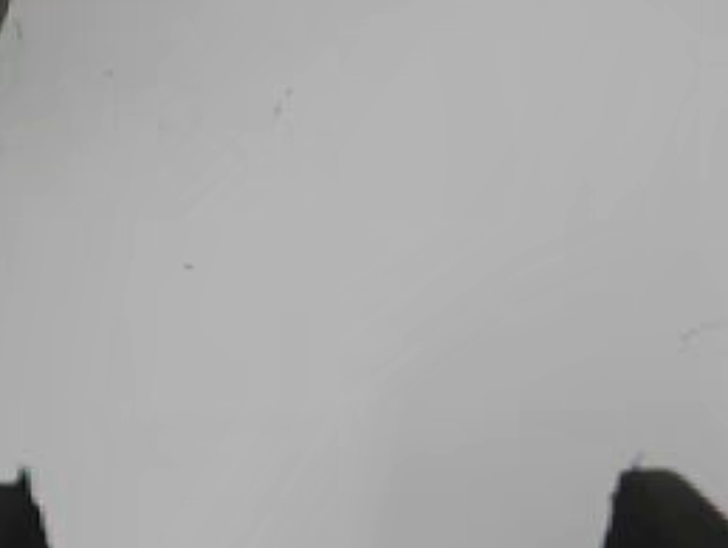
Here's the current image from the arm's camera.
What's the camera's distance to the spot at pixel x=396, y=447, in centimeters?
about 38.8 cm
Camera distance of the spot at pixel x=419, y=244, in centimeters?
about 42.3 cm
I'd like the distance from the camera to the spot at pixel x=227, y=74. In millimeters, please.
about 462 mm
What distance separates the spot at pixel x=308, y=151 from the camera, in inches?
about 17.5 in
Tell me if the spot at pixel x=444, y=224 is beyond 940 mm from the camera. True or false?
false
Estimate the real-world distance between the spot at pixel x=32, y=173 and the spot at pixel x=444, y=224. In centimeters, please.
about 13.3 cm
